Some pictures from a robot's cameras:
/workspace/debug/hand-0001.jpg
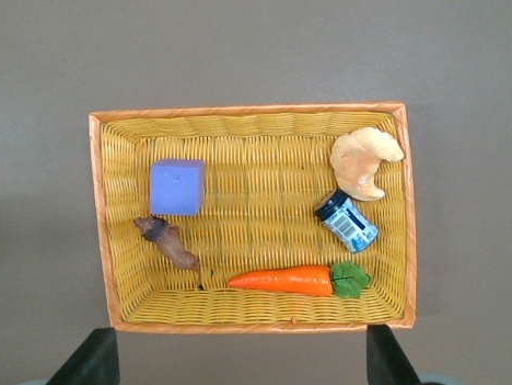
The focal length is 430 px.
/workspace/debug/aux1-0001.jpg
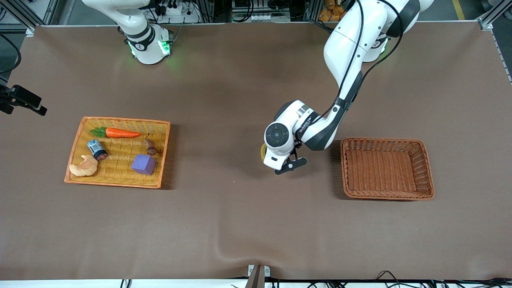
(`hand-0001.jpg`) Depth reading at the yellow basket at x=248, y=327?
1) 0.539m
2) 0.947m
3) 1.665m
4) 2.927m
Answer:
1
